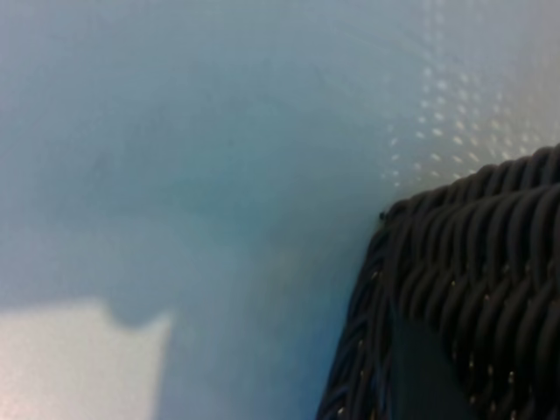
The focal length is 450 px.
How much extra distance from the camera does the surface at (186, 203) have compared with the surface at (59, 28)? Measure in cm.
Answer: 3
What's the distance from my viewpoint to the surface at (72, 258)? Measure in cm.
Answer: 13
how far is it the surface at (5, 244) to the surface at (186, 203)
Measure in cm.
Answer: 5
Which of the surface at (5, 244) or the surface at (134, 325) is the shorter distance from the camera?
Answer: surface at (5, 244)
